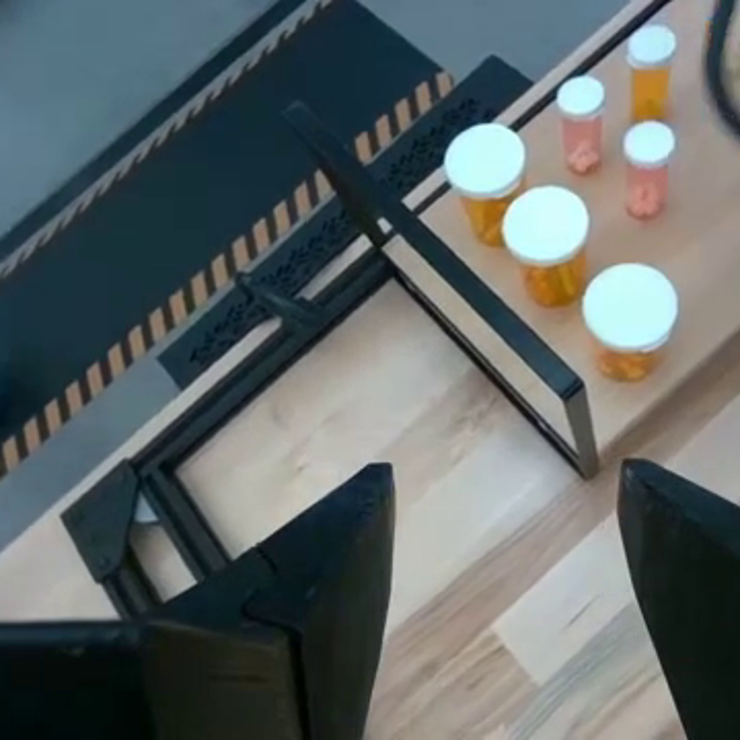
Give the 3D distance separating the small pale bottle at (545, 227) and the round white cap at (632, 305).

approx. 6.3cm

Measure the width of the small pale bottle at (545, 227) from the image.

approx. 4.0cm

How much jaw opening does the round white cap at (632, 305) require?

approx. 4.5cm

